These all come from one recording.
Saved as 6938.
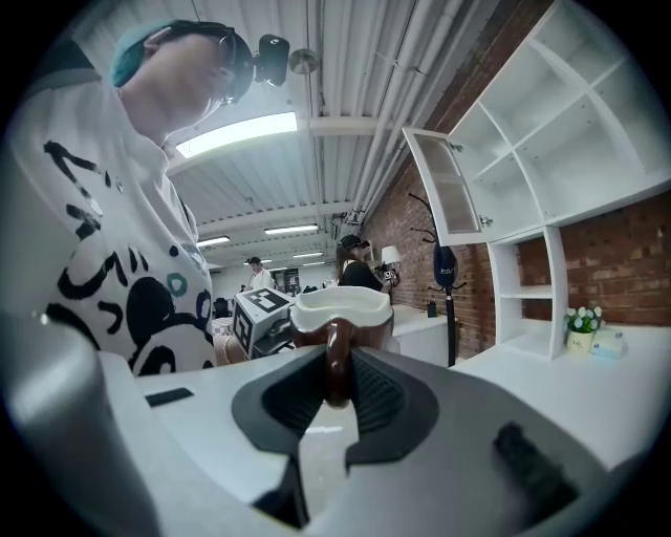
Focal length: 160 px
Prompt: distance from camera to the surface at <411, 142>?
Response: 0.64 metres

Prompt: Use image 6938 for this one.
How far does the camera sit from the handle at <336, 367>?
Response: 0.09 metres

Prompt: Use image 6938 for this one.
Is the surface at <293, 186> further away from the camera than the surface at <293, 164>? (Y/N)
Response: Y

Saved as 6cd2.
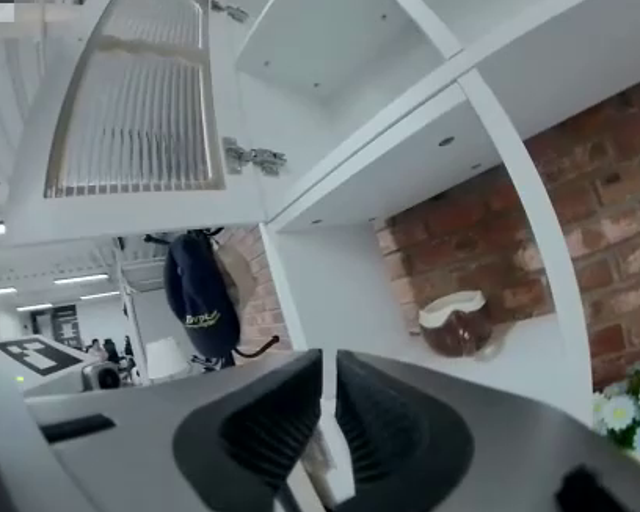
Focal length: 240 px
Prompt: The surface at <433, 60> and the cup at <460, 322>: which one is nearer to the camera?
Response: the cup at <460, 322>

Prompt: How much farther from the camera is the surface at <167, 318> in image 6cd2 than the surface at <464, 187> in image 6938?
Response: 1.31 metres

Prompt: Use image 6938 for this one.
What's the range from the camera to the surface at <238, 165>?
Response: 1.84 metres

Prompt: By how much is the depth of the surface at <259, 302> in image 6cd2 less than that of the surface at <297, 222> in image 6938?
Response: 2.69 metres

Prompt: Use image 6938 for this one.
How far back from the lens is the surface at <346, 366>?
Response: 0.10 metres

